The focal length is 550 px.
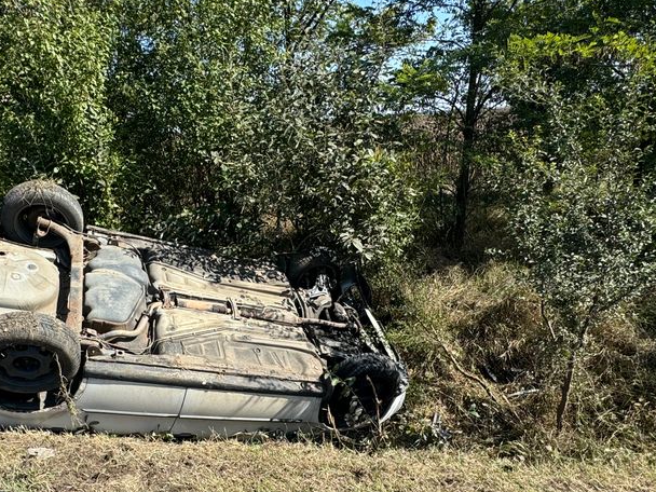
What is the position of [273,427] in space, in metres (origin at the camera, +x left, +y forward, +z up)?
(0.51, 4.87, -1.69)

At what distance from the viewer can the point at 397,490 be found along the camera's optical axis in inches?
150

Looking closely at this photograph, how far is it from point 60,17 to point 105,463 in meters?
5.35

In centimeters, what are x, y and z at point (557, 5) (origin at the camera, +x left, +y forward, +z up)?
(-304, 866, 317)

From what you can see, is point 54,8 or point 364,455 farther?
point 54,8

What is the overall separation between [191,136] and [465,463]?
5.28 meters

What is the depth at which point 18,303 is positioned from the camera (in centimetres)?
443

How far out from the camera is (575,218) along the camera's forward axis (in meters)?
5.10

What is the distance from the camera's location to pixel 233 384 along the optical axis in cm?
453

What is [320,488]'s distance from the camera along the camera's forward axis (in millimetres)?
3723

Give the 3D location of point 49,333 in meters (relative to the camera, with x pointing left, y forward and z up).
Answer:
(2.10, 3.86, -0.66)

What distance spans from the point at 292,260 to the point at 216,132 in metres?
2.03

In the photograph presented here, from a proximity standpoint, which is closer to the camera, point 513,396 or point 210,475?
point 210,475

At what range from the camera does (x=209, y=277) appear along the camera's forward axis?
5.91m

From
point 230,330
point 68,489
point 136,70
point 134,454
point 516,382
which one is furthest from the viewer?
point 136,70

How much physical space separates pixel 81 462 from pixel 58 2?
560cm

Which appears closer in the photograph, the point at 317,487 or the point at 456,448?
the point at 317,487

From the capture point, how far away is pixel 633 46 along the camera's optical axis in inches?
289

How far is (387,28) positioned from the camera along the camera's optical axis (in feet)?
31.7

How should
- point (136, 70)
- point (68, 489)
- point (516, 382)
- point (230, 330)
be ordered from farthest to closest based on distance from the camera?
point (136, 70)
point (516, 382)
point (230, 330)
point (68, 489)

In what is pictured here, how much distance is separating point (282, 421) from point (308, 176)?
11.4 ft

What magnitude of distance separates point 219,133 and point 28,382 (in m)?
4.37

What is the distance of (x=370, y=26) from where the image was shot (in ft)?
31.8
